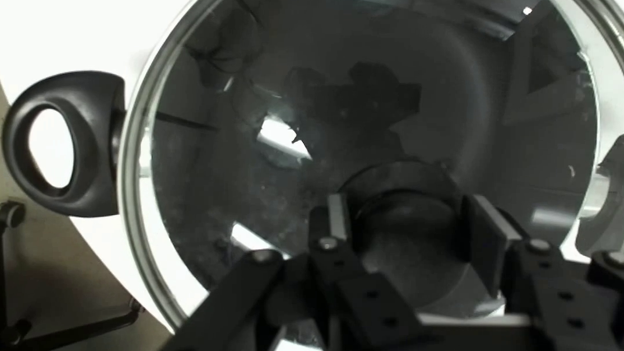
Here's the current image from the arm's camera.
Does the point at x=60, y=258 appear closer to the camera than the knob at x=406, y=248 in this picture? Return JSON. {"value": false}
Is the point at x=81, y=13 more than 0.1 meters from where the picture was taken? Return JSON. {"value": true}
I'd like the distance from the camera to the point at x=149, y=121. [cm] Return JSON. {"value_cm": 21.0}
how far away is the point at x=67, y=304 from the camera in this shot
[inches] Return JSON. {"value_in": 52.3}
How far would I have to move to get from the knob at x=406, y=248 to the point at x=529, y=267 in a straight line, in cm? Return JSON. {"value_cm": 4.8}
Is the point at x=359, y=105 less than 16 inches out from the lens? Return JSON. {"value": true}
